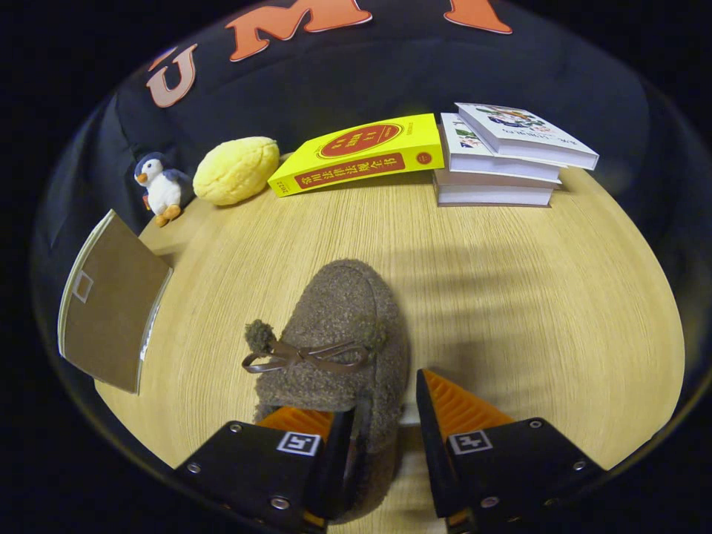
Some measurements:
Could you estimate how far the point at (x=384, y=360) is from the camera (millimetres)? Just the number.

139

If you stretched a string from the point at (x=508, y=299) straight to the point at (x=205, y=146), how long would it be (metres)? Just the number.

0.882

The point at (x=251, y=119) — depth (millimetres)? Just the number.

486

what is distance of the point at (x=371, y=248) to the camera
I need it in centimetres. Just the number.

25.8

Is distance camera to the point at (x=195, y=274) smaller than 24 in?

yes

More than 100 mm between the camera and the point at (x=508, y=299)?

yes

